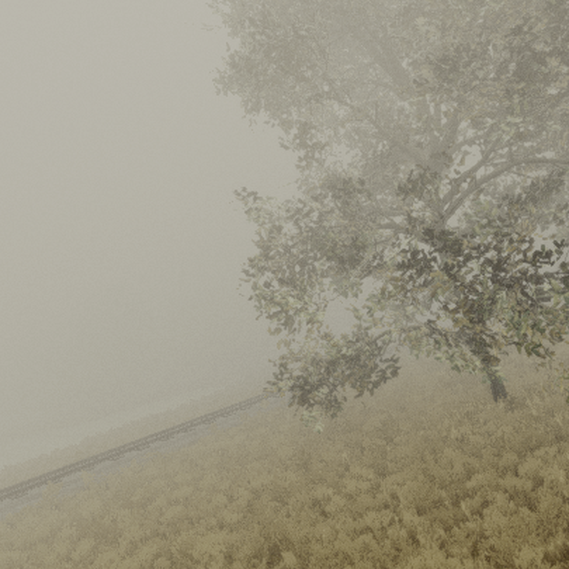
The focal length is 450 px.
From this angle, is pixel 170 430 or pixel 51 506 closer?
pixel 51 506

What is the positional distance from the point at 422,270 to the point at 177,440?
15693 millimetres

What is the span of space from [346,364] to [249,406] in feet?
40.5

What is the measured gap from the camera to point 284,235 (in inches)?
550

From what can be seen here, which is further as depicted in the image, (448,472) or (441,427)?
(441,427)

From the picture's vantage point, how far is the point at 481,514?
798 centimetres

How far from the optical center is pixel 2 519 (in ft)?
50.5

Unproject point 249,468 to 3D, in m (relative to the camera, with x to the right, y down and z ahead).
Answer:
(-1.00, 5.36, 13.43)

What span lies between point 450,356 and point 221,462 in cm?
911

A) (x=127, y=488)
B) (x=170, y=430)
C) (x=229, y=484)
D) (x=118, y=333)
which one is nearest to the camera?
(x=229, y=484)

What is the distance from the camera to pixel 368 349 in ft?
49.8

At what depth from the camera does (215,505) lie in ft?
37.0

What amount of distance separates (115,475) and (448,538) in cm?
1363

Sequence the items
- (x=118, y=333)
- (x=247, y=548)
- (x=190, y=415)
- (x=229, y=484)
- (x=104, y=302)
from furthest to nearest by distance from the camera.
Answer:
(x=118, y=333)
(x=104, y=302)
(x=190, y=415)
(x=229, y=484)
(x=247, y=548)

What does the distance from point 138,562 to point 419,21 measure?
12.9 m

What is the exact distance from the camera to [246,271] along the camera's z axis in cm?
1394

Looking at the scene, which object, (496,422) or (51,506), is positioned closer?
(496,422)

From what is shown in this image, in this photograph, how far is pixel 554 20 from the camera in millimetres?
8534

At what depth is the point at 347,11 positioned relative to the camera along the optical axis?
12879 millimetres

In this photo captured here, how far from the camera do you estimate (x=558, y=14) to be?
8.87 m

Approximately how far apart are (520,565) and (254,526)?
447 cm
